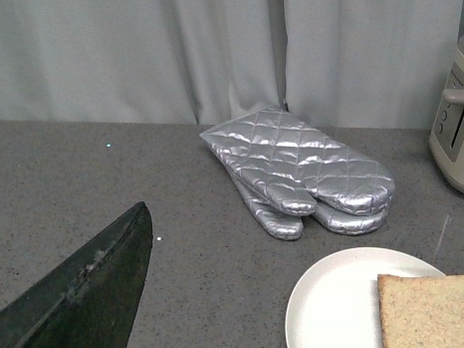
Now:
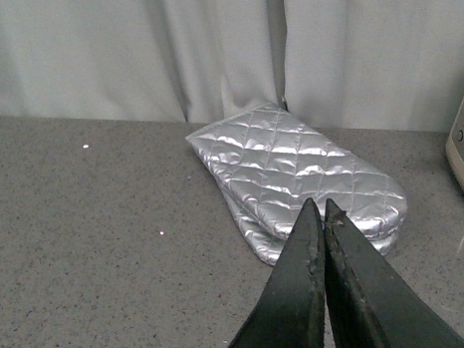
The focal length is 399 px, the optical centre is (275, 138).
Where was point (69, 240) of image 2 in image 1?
[101, 222]
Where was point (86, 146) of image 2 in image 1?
[109, 145]
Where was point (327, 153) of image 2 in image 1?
[324, 145]
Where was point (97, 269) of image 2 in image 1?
hidden
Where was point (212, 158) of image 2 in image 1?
[224, 151]
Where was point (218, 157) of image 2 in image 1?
[229, 150]
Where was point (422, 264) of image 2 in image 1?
[409, 236]
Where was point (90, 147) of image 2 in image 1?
[112, 145]
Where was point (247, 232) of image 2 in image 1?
[257, 212]
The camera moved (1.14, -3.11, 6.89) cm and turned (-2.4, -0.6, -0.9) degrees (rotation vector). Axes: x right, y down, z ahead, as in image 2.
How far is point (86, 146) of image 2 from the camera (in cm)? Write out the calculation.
Same point in image 1: (109, 145)
Lens distortion: small
Without the rotation = (109, 145) rotated by (2.4, 0.6, 0.9) degrees = (114, 126)
Disparity in x = 114 − 86 = 28 px
Pixels from centre = 114 − 275 = -161 px
Depth = (focal length × move right − pixels from centre × move ahead) / disparity = (399 × 1.14 − (-161) × 6.89) / 28 = (454.86 − (-1109.29)) / 28 = 1564.15 / 28 = 55.9 cm
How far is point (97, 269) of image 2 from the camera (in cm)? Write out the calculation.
Same point in image 1: hidden, so can't triangulate
Estimated depth ≈ 39.6 cm
